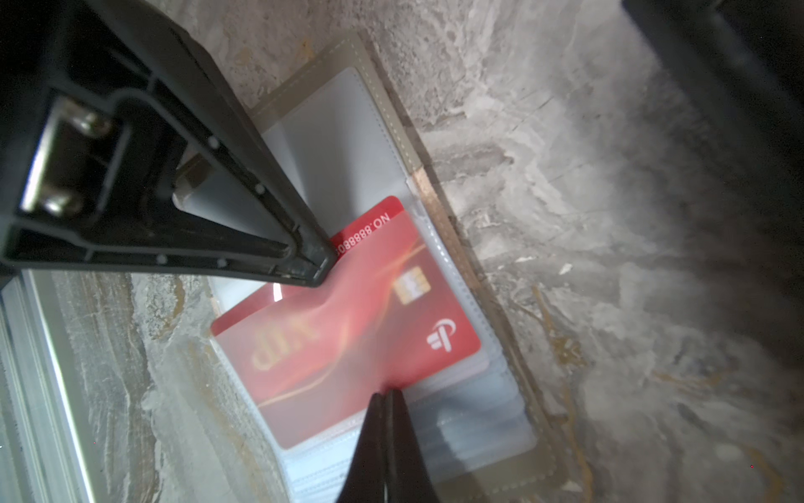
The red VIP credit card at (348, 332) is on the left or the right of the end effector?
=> left
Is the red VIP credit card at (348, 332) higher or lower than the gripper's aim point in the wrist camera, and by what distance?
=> up: 1.7 cm
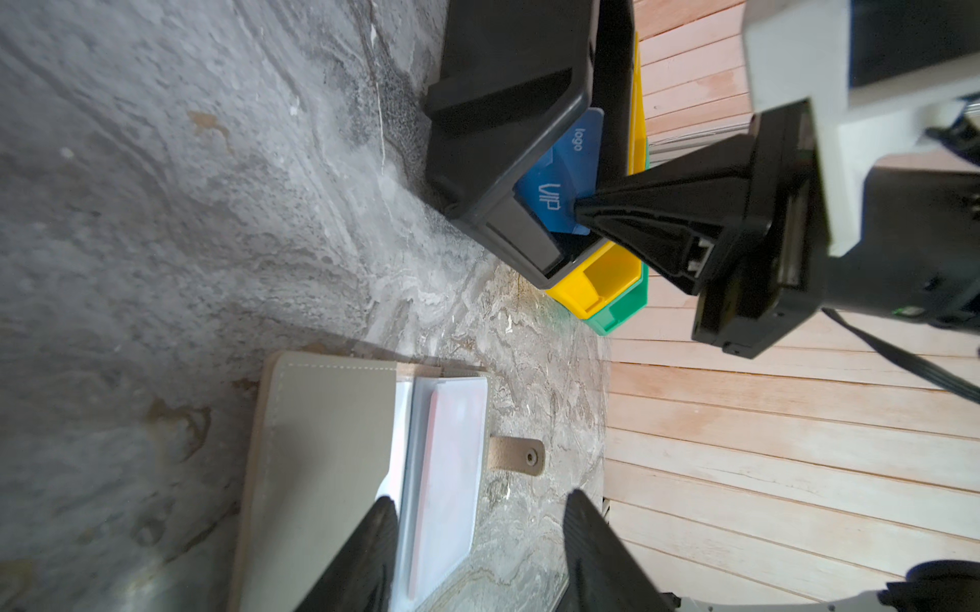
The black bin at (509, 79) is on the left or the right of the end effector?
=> right
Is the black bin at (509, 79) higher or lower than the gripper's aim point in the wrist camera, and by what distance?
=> up: 10.5 cm
